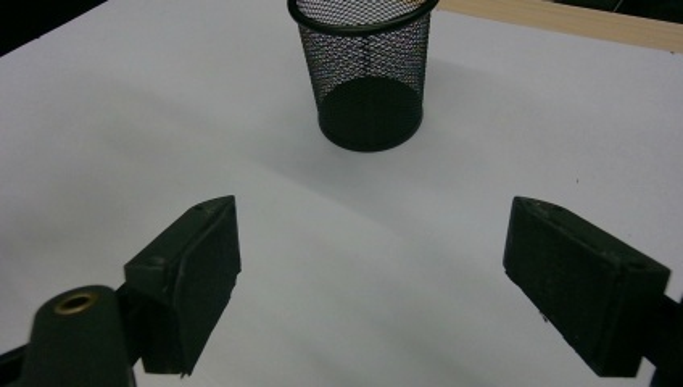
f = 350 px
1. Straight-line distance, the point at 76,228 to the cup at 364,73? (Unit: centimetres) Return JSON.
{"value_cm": 22.8}
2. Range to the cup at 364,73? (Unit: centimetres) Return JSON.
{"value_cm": 20.5}
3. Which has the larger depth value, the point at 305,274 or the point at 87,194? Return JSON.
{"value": "point at 87,194"}
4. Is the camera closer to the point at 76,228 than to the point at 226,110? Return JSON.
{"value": true}
